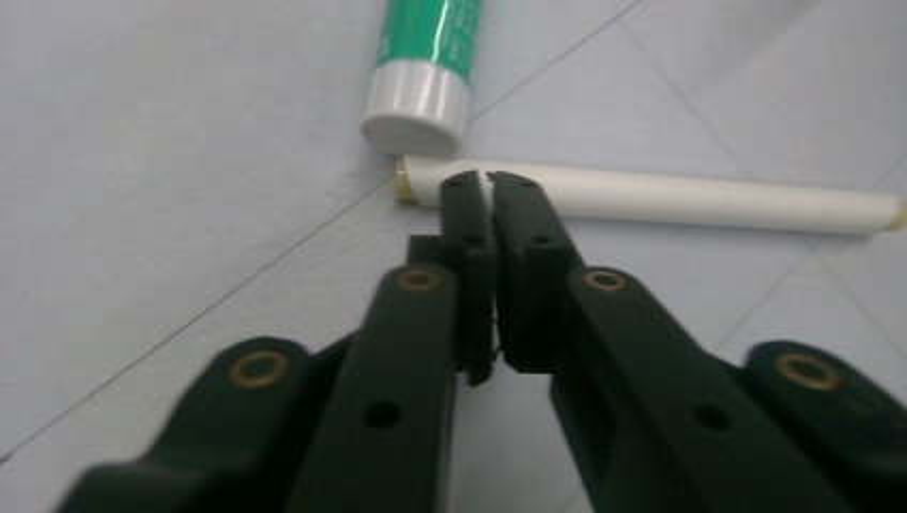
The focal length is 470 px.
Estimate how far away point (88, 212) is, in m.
0.111
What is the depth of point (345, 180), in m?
0.121
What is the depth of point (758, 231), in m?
0.136
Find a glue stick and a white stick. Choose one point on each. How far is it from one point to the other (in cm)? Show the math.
Glue stick: pixel (413, 125), depth ≈ 10.5 cm
White stick: pixel (602, 195), depth ≈ 12.6 cm
Offset across the image ≈ 5.1 cm
Depth offset = 12.6 − 10.5 = 2.1 cm
Straight-line distance = √(offset across the image² + depth offset²) = √(5.1² + 2.1²) = 5.5 cm
